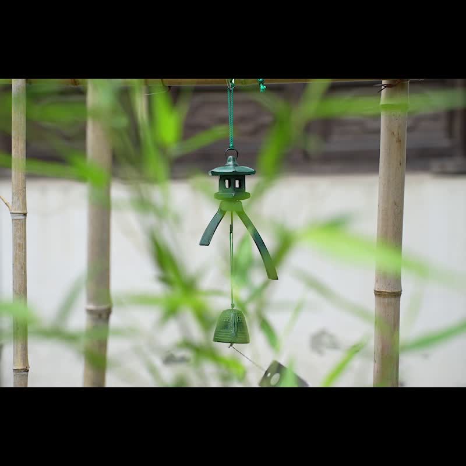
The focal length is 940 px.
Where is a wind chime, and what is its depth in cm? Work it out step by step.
Position in the image: (232, 205)
Edge pixels: (227, 81), (260, 384)
Span in pixels = √((260 - 227)² + (384 - 81)²) = 305 px
Real span ≈ 41.8 cm
Distance = focal length · real span / span in pixels = 940 · 41.8 / 305 = 128.8 cm
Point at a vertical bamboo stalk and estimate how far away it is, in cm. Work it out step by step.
Position in the image: (389, 229)
Edge pixels: (385, 385), (394, 83)
Span in pixels = √((394 - 385)² + (385 - 83)²) = 302 px
Real span ≈ 42.0 cm
Distance = focal length · real span / span in pixels = 940 · 42.0 / 302 = 130.7 cm
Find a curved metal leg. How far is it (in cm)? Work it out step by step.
Position in the image: (259, 245)
Edge pixels: (241, 209), (276, 279)
Span in pixels = √((276 - 241)² + (279 - 209)²) = 78 px
Real span ≈ 9.7 cm
Distance = focal length · real span / span in pixels = 940 · 9.7 / 78 = 116.9 cm
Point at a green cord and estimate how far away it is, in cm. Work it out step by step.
Position in the image: (230, 257)
Edge pixels: (232, 211), (232, 307)
Span in pixels = 307 - 211 = 96 px
Real span ≈ 12.9 cm
Distance = focal length · real span / span in pixels = 940 · 12.9 / 96 = 126.3 cm
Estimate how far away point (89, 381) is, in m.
1.607
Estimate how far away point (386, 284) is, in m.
1.315
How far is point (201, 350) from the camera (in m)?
1.018
